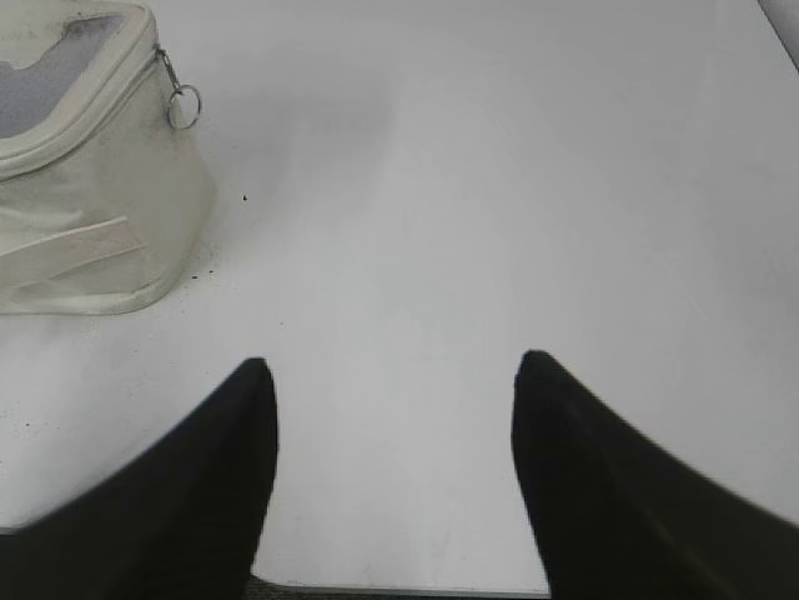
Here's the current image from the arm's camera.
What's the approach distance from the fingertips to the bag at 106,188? 0.206 m
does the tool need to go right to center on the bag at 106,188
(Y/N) N
